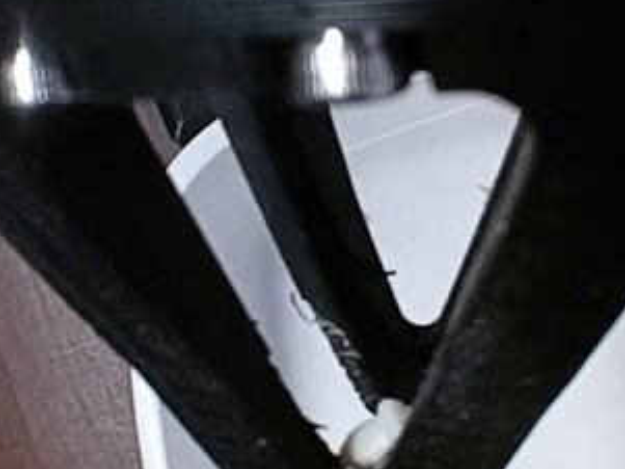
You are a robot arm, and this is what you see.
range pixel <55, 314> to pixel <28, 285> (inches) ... 0.7
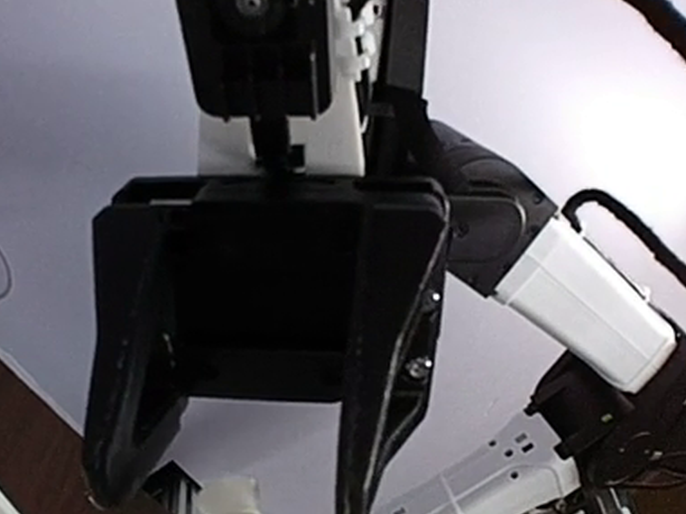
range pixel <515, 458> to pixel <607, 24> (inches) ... 16.5
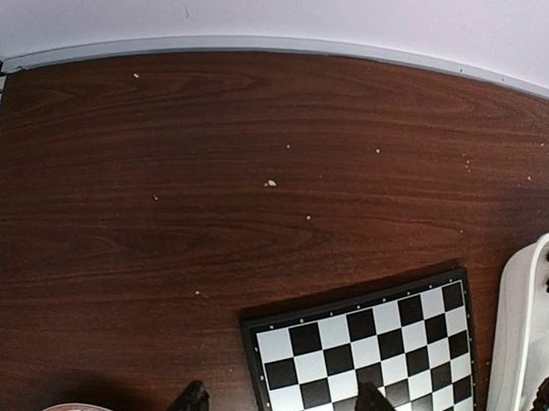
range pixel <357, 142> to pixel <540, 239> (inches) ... 10.4
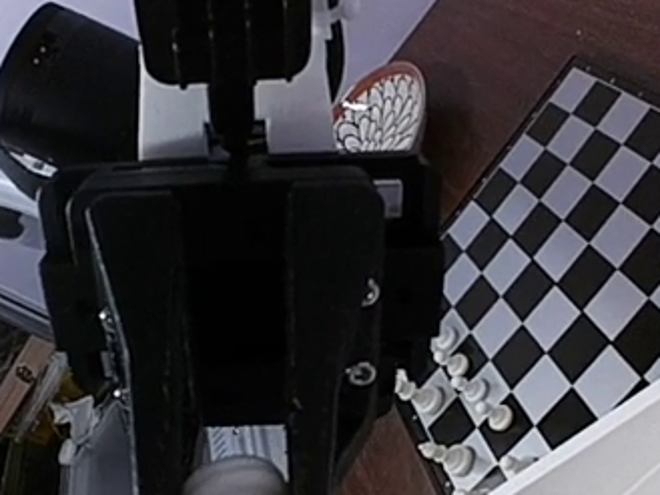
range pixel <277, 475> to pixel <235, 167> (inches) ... 3.2
